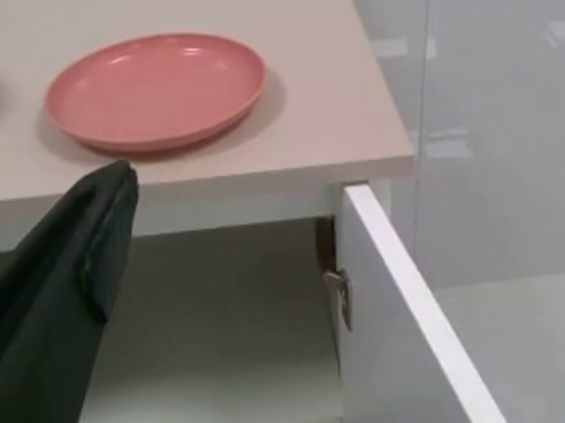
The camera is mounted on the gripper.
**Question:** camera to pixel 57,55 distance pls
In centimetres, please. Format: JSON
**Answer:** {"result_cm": 61.5}

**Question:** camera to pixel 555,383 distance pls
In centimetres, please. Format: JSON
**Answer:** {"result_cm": 110.6}

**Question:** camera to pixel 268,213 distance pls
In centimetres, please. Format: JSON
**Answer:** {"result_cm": 50.3}

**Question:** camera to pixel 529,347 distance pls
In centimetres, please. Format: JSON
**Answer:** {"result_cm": 115.8}

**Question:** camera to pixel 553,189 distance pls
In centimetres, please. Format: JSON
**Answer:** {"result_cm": 128.3}

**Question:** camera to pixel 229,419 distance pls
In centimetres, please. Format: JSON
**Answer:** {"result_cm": 71.7}

